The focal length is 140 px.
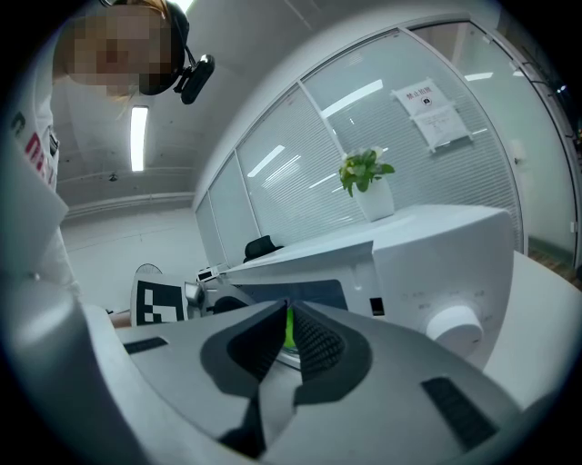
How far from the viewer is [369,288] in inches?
4.53

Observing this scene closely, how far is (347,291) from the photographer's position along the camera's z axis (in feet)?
0.428

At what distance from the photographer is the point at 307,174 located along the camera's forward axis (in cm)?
102.6

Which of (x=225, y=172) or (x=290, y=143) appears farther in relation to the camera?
(x=225, y=172)

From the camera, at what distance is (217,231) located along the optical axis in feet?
7.041

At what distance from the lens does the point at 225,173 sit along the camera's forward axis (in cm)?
172.7

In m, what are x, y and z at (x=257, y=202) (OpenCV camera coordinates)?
(-0.371, -0.320, 1.420)

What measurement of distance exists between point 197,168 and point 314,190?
2620mm

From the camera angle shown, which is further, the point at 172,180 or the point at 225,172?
the point at 172,180

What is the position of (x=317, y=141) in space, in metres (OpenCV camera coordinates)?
(0.192, -0.700, 0.922)

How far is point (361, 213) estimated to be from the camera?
85.3 cm

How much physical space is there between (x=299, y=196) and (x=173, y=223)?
3.040 meters

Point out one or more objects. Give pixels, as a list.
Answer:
- cup (289,339)
- control dial (452,326)

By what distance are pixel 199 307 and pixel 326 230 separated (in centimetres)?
96.3

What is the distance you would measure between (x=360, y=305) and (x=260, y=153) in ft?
4.990

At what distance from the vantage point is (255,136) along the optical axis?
1282 millimetres

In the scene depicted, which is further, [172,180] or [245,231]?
[172,180]

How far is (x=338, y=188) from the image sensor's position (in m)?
0.910
